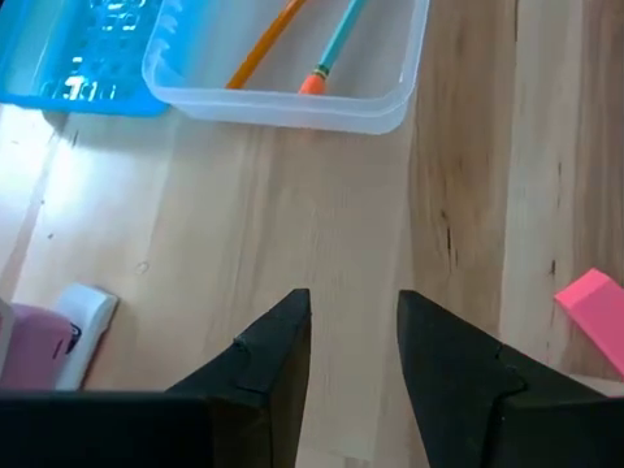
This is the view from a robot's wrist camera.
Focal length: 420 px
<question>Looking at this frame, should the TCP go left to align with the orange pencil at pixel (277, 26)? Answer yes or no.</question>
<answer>Yes</answer>
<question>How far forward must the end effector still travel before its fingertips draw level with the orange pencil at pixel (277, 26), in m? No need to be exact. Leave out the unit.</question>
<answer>0.16</answer>
